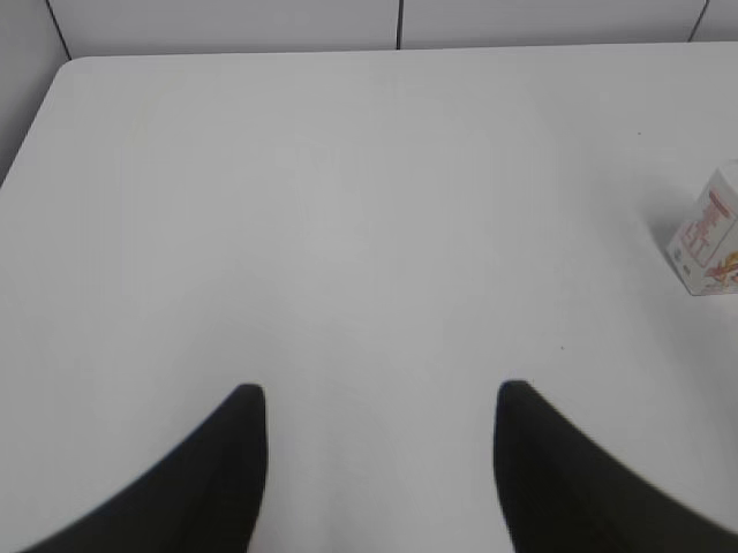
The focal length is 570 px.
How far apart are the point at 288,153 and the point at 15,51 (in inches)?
12.67

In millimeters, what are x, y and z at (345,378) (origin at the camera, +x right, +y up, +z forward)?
(-17, -85, 400)

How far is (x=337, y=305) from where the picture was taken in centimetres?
44.1

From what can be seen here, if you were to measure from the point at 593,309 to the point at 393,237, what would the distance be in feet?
0.560

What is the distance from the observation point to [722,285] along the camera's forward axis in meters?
0.450

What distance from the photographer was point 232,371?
0.401m

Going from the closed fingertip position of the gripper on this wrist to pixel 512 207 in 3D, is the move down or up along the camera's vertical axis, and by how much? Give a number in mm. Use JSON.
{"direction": "up", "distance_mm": 81}

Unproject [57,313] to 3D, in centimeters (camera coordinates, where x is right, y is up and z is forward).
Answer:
(-23.5, -4.3, 43.1)

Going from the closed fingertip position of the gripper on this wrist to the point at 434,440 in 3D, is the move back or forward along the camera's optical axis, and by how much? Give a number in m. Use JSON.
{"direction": "forward", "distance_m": 0.252}

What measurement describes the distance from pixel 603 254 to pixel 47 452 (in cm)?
43.9

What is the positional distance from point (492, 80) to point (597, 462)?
2.086 feet

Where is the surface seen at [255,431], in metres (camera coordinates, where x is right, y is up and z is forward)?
(-0.022, -0.033, 0.108)

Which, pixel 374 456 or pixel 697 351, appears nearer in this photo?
pixel 374 456

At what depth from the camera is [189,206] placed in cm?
51.1

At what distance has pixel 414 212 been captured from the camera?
51.3 centimetres

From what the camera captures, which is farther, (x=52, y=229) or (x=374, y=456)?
(x=52, y=229)

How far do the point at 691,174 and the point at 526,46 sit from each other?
0.887 feet

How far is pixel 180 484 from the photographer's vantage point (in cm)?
8.2

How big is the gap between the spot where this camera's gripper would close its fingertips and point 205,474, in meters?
0.045

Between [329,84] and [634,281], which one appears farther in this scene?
[329,84]

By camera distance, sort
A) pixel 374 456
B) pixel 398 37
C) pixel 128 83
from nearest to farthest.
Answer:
pixel 374 456 < pixel 128 83 < pixel 398 37

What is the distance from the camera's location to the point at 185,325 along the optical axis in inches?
16.81

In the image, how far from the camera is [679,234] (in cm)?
46.6

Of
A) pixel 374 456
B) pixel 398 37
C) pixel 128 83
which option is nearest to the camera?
pixel 374 456

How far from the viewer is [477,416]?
384 millimetres

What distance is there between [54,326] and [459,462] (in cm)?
30.7

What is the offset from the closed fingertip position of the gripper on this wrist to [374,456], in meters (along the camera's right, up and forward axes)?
(0.001, -0.092, 0.244)
